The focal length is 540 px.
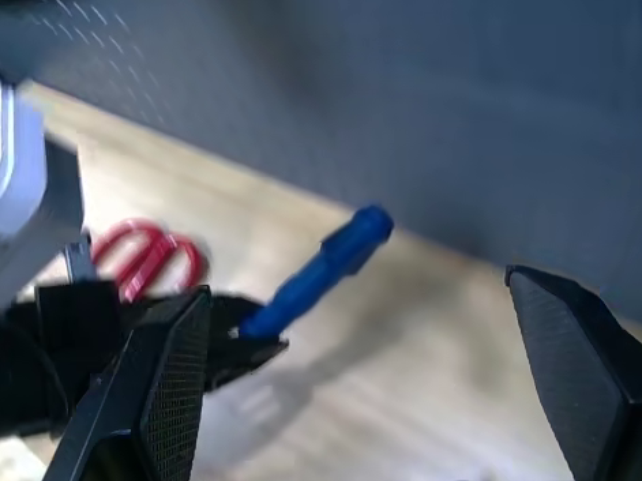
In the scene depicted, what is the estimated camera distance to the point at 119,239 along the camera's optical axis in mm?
397

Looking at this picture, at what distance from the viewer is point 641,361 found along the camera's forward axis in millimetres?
83

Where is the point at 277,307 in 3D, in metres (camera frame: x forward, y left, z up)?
(0.258, 0.021, -0.032)

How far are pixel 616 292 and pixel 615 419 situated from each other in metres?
0.24

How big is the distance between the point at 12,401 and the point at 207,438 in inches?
4.79

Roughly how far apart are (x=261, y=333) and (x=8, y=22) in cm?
47.0

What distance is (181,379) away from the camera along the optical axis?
10.2 centimetres

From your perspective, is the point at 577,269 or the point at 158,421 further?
the point at 577,269

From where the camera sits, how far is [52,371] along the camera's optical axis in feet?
0.66

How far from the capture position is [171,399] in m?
0.10

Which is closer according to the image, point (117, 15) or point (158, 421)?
point (158, 421)

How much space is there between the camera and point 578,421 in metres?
0.09

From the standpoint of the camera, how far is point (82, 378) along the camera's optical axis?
0.21 meters

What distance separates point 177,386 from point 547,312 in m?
0.07

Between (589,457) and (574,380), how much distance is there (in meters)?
0.01

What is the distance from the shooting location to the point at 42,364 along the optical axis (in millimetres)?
200

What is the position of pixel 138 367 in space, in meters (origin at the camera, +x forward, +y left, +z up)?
(0.092, 0.031, -0.022)

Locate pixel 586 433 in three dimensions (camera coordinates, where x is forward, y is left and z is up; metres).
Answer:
(0.088, -0.045, -0.033)

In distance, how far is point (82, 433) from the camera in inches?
3.10

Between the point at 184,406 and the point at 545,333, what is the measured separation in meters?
0.07
